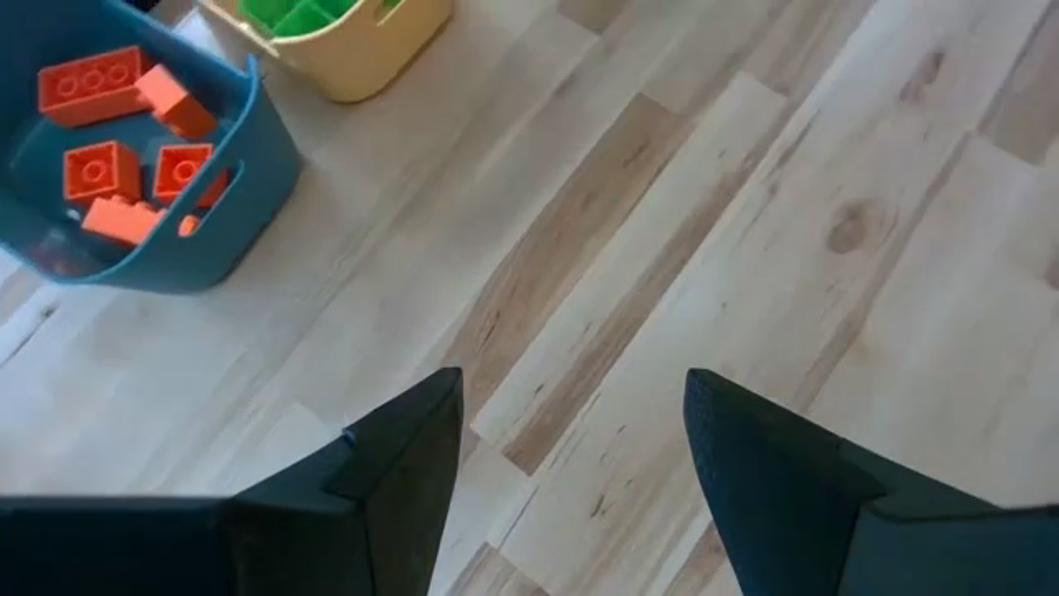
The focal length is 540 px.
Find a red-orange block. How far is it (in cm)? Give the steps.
Location: (86, 88)
Opposite edges: (39, 102), (138, 78)
Size in pixels = √((138 - 39)² + (102 - 78)²) = 102 px
Physical size ≈ 6.2 cm
Depth = focal length × physical size / size in pixels = 540 × 6.2 / 102 = 32.8 cm
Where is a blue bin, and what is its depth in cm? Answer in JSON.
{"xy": [57, 32], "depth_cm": 34.1}
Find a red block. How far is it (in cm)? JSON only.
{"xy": [182, 158], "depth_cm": 32.8}
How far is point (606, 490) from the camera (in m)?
0.285
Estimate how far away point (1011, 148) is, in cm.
31.8
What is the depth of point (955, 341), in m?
0.293
